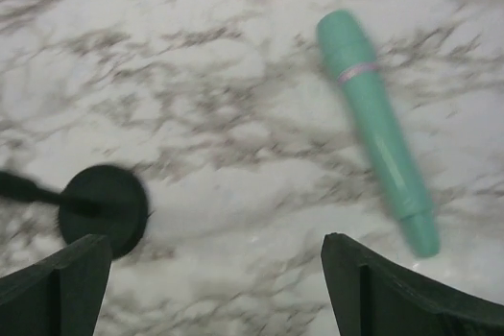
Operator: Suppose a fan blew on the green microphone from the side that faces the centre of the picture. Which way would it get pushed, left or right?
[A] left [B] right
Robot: [B] right
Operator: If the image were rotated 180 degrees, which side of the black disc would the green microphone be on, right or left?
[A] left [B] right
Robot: [A] left
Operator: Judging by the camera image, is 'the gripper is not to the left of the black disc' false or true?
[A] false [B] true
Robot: [B] true
